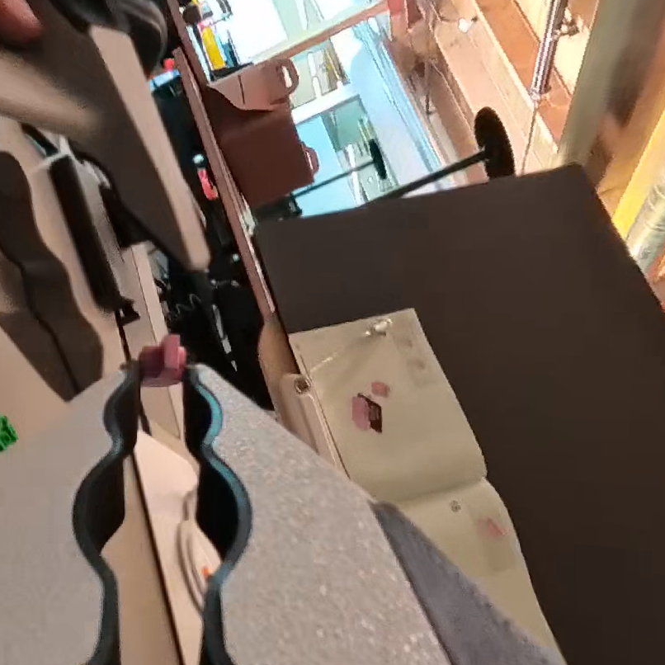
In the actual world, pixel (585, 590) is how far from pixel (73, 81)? 45.6 cm
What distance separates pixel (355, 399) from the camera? 48.4 cm
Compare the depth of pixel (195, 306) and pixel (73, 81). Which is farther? pixel (195, 306)
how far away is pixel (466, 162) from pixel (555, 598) 285.0 cm
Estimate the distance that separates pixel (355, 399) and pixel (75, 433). 39.0 cm
